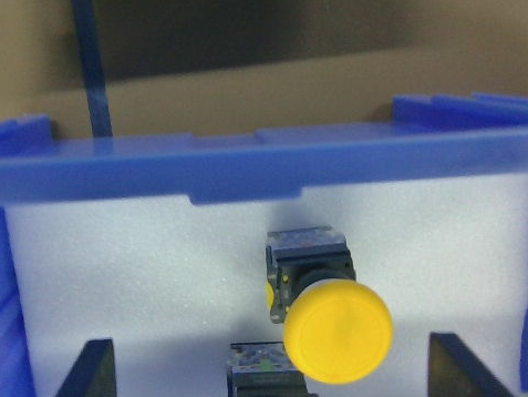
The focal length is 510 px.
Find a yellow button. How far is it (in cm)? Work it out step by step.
Location: (337, 322)
Edges: (285, 331), (392, 331)
Size in the image = 392 − 285 = 107 px
Physical size ≈ 3.9 cm
Distance from the camera = focal length × physical size ÷ size in the image = 510 × 3.9 ÷ 107 = 18.6 cm
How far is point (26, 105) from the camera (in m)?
0.26
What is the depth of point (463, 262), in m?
0.26
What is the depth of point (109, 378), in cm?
13.8
